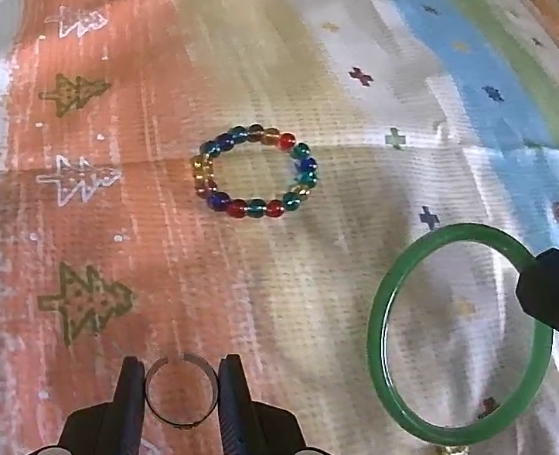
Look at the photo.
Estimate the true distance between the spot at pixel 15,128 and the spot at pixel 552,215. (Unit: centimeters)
36.2 cm

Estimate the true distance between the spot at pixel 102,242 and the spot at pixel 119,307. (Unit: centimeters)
3.3 cm

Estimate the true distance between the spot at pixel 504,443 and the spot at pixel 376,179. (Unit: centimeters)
16.2 cm

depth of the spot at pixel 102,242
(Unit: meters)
0.207 m

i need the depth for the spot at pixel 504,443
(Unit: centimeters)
20.9 cm

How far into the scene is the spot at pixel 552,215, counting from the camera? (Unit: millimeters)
316 mm

